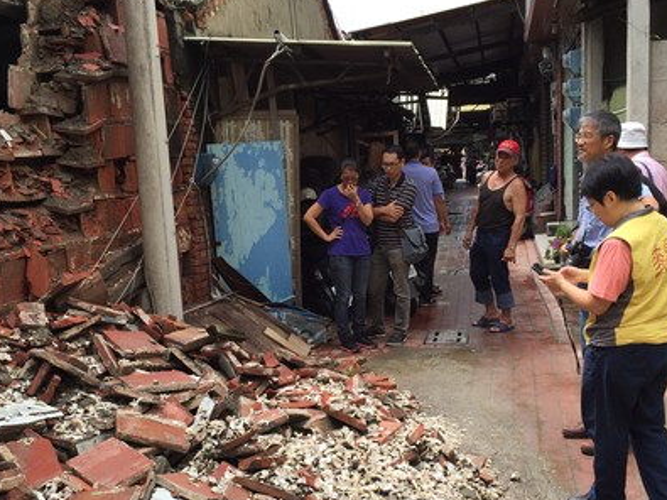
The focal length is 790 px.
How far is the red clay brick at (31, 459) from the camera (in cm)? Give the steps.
Edge pixels: (26, 432), (51, 480)
Actual size: about 26.6 cm
Size in the image = sqrt((51 - 26)^2 + (480 - 432)^2) = 54 px
Distance from the camera = focal length * actual size / size in the image = 790 * 26.6 / 54 = 389.1 cm
